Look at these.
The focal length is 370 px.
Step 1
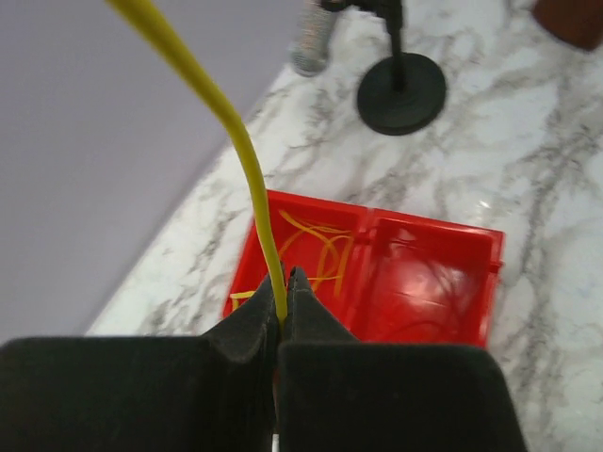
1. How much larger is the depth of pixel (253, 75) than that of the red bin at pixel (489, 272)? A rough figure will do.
Measured from the camera, pixel (253, 75) sits behind the red bin at pixel (489, 272) by 20 cm.
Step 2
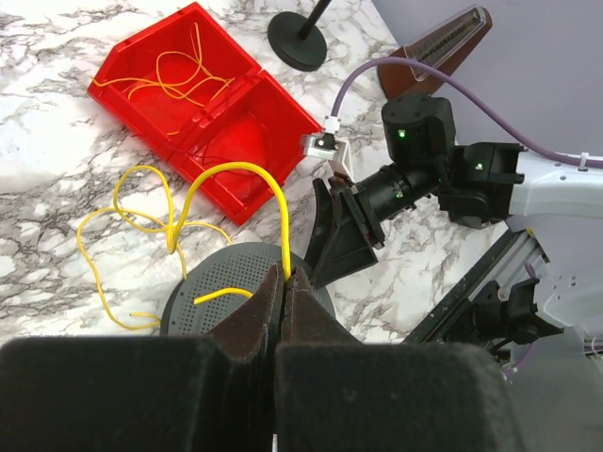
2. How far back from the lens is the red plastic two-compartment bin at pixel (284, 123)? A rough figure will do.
The range from the camera to the red plastic two-compartment bin at pixel (284, 123) is 54 cm.
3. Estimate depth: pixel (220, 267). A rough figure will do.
The estimated depth of pixel (220, 267) from the camera is 41 cm.
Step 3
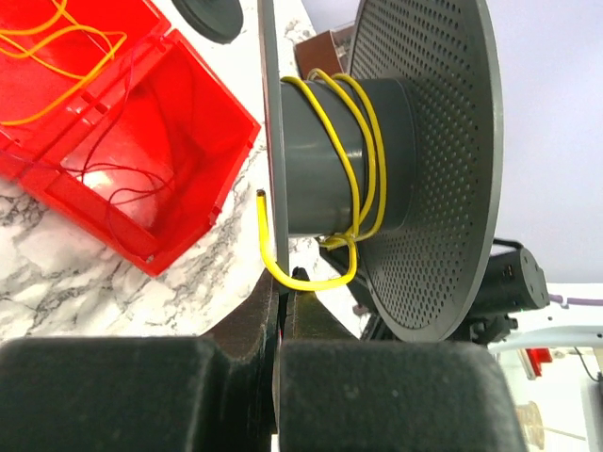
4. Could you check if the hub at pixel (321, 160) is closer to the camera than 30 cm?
Yes.
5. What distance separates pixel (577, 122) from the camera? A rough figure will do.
Pixel (577, 122) appears at a camera distance of 61 cm.
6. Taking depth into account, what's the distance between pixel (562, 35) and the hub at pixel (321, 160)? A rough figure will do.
A string stretched from pixel (562, 35) to the hub at pixel (321, 160) would measure 64 cm.
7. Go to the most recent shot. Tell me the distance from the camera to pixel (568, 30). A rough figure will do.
The range from the camera to pixel (568, 30) is 57 cm.
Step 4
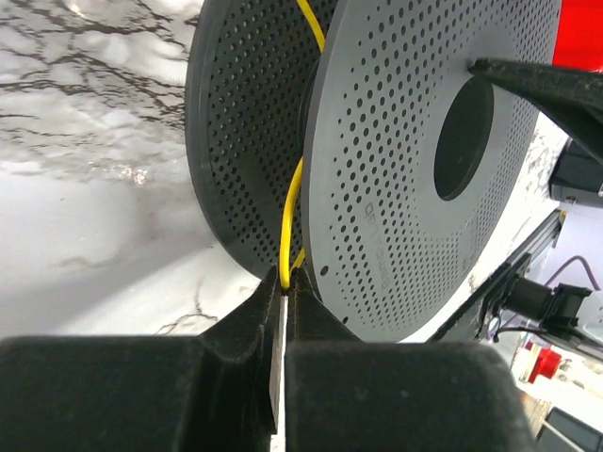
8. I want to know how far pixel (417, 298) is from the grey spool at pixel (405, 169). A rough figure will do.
Taking depth into account, pixel (417, 298) and the grey spool at pixel (405, 169) are 8 cm apart.
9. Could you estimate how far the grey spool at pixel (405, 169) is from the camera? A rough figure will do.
The distance from the camera to the grey spool at pixel (405, 169) is 13 cm.
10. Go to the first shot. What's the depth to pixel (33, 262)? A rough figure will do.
Pixel (33, 262) sits 40 cm from the camera.
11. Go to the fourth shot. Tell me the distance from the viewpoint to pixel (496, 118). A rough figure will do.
The z-distance from the camera to pixel (496, 118) is 18 cm.
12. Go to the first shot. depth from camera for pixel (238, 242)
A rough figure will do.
By my estimate, pixel (238, 242) is 48 cm from the camera.
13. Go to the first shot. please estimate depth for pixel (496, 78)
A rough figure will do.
Pixel (496, 78) sits 44 cm from the camera.
